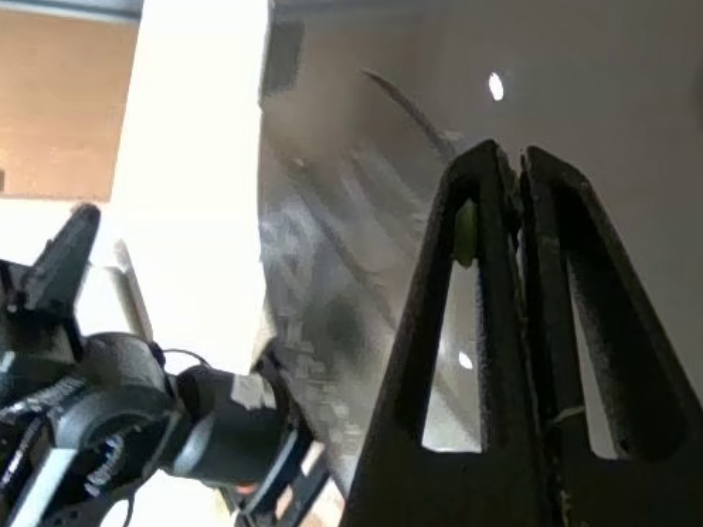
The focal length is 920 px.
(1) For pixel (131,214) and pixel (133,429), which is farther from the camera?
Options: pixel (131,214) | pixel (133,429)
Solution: pixel (131,214)
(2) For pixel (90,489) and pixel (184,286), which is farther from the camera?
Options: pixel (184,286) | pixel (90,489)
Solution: pixel (184,286)
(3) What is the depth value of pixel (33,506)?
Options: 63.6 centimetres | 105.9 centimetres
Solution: 63.6 centimetres
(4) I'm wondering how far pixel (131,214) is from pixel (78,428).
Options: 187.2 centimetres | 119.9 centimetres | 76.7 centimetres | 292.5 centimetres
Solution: 76.7 centimetres
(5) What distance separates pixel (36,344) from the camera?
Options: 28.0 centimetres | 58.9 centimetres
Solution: 58.9 centimetres
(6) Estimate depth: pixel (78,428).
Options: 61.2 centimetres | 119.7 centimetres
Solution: 61.2 centimetres
